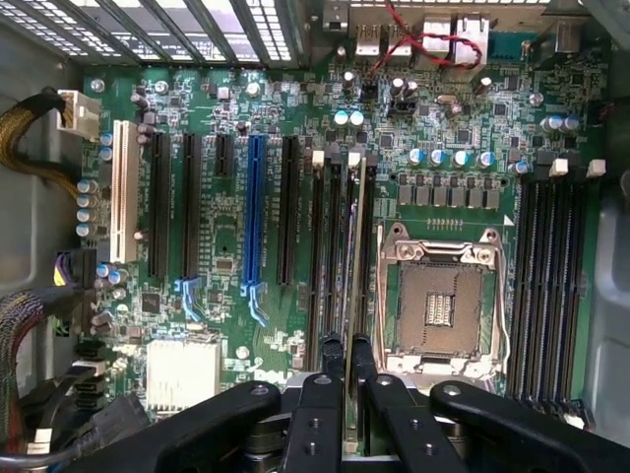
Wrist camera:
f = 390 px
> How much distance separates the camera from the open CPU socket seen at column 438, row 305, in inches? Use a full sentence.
The camera sees the open CPU socket seen at column 438, row 305 at a depth of 9.3 inches.
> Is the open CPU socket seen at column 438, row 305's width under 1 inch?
Nope
